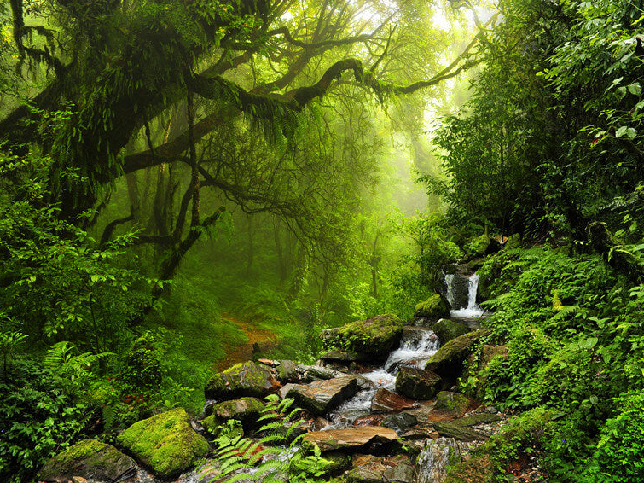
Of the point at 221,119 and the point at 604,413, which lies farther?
the point at 221,119

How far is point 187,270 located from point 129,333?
8602mm

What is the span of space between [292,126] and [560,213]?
6.53m

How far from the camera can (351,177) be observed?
14.4m

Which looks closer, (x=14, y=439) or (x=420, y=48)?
(x=14, y=439)

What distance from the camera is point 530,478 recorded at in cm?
317

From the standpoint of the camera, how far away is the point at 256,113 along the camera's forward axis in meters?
8.87

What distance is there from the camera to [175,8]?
7120mm

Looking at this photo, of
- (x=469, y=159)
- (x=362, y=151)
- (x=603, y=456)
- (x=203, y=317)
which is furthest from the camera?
(x=362, y=151)

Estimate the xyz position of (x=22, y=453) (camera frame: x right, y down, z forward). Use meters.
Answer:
(-3.53, 2.50, 4.14)

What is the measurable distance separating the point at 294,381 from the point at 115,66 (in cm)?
763

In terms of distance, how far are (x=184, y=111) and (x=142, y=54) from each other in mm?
9025

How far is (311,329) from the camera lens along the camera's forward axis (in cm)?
1209

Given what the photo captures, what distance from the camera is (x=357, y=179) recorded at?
1680 cm

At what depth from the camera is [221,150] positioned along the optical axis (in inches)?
440

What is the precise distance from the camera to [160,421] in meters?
5.24

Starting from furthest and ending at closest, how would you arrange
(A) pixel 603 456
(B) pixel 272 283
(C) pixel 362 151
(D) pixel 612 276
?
(B) pixel 272 283 → (C) pixel 362 151 → (D) pixel 612 276 → (A) pixel 603 456

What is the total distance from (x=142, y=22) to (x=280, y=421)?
8.33 metres

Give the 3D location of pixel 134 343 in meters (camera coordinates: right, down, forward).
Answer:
(-3.42, 1.86, 6.36)

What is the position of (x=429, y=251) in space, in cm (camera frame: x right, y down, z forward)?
(346, 31, 1085)

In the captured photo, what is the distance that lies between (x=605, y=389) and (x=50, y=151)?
955 cm

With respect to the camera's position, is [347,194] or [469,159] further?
[347,194]

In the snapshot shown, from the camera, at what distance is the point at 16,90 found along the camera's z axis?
7524 mm
